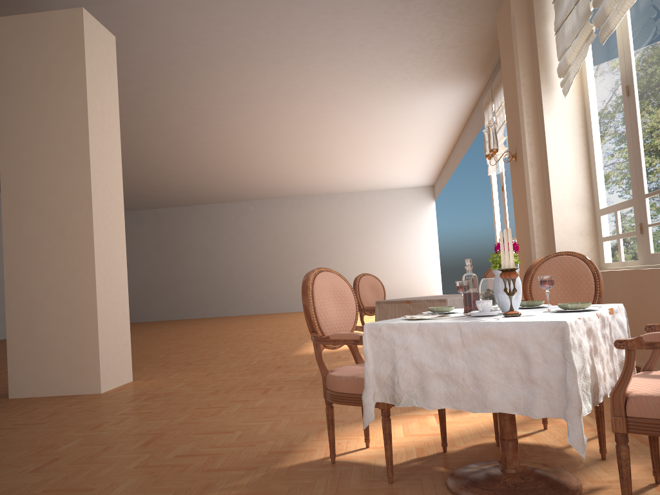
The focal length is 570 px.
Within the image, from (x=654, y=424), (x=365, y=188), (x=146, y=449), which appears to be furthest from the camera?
(x=365, y=188)

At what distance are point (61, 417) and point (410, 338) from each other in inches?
128

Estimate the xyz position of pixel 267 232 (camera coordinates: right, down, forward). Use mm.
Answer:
(-2203, -752, 20037)

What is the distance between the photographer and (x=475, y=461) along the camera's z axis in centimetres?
258

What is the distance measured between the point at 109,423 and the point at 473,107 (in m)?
8.99

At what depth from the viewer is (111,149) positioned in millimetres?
5774

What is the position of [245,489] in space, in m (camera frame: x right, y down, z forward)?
(-0.36, 1.00, 2.42)

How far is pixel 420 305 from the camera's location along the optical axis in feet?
14.7

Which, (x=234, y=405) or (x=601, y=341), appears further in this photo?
(x=234, y=405)

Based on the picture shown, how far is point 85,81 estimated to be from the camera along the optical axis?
5.36 meters

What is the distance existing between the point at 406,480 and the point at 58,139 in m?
4.59

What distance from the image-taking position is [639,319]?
3855mm

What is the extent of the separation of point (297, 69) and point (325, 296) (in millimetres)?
6257

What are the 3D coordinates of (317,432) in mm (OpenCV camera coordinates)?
(-72, 1023, 3289)

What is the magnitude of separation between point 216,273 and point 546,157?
16.3 meters

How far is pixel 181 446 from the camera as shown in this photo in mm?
3188

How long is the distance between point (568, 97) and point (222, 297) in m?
16.4

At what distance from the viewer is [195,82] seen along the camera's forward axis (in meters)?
8.54

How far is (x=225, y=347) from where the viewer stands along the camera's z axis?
8712mm

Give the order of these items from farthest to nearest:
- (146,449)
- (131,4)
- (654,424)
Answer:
(131,4)
(146,449)
(654,424)

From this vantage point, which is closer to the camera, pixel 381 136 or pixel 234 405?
pixel 234 405

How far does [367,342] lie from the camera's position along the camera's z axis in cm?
223

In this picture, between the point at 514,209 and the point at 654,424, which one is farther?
the point at 514,209
